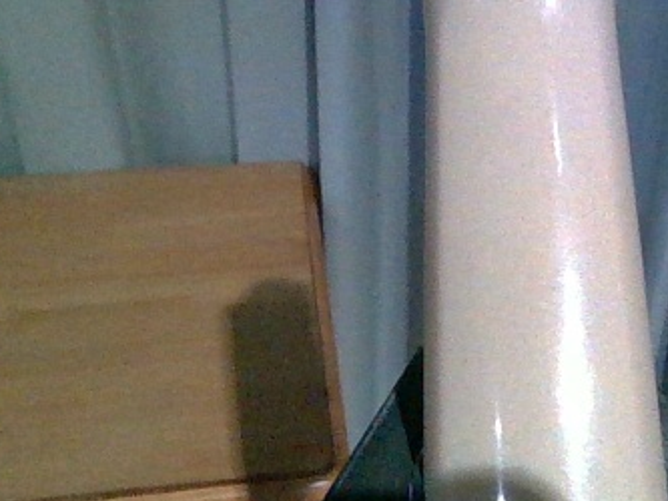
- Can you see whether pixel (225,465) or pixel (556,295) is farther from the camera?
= pixel (225,465)
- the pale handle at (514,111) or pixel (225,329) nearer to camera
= pale handle at (514,111)
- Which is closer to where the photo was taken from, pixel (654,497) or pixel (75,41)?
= pixel (654,497)
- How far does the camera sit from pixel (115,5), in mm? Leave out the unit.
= 736
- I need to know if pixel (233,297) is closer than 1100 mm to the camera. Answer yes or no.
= Yes.
